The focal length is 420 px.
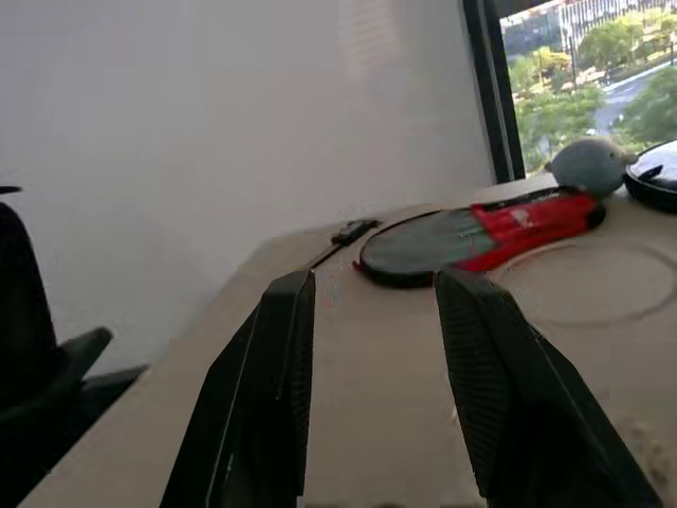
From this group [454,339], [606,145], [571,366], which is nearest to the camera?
[571,366]

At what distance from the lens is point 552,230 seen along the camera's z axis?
44.1 cm

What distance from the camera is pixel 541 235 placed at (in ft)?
1.448

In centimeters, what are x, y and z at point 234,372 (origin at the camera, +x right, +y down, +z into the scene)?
(-1.7, 1.9, 6.6)

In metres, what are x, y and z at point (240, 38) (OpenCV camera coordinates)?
(-0.207, -0.431, 0.825)

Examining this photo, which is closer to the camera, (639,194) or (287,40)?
(639,194)

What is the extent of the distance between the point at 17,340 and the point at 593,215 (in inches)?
40.80

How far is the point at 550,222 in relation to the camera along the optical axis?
0.443m

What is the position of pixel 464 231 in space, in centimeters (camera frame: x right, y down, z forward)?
(14.5, -2.8, 50.1)

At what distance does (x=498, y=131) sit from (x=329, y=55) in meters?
0.404

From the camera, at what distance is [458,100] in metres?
0.855

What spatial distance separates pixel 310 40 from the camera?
0.825 meters

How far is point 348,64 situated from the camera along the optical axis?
0.836 m

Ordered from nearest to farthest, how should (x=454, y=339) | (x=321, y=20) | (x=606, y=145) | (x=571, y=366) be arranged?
(x=571, y=366), (x=454, y=339), (x=606, y=145), (x=321, y=20)

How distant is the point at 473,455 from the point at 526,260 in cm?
39.2

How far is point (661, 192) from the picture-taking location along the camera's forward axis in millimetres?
437

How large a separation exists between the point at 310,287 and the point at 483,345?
0.122 ft

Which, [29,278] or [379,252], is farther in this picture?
[29,278]

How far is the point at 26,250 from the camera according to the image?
0.821m

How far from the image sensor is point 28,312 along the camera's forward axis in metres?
0.832

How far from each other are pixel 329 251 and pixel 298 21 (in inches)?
19.18

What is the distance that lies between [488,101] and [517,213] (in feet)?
1.692

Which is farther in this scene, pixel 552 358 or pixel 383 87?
pixel 383 87
